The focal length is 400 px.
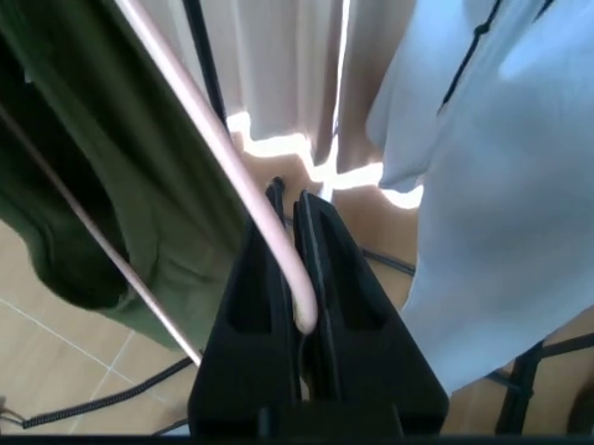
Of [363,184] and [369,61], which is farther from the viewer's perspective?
[363,184]

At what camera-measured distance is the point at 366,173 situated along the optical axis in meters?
1.13

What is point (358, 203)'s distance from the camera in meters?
1.11

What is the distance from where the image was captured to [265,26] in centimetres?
83.1

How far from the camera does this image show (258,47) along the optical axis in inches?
35.31

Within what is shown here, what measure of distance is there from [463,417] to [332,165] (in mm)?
699

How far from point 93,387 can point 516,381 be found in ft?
3.28

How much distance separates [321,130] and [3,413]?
3.681 feet

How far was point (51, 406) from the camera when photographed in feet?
3.12

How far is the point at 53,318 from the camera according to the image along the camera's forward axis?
1042 millimetres

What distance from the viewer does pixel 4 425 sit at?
3.085 ft

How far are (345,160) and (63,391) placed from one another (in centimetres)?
96.4

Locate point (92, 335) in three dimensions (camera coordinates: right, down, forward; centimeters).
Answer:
(-54.6, 30.2, 102.1)

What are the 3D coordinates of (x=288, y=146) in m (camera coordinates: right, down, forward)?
(-0.027, -0.227, 1.200)

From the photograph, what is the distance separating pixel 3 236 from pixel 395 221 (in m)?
1.16

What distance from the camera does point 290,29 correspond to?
32.48 inches

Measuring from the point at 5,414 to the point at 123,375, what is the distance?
31.5 cm

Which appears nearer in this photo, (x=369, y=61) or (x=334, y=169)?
(x=369, y=61)

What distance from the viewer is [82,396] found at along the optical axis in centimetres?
96.1

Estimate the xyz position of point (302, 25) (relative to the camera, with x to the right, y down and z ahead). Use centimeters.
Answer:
(0.9, -40.2, 81.9)
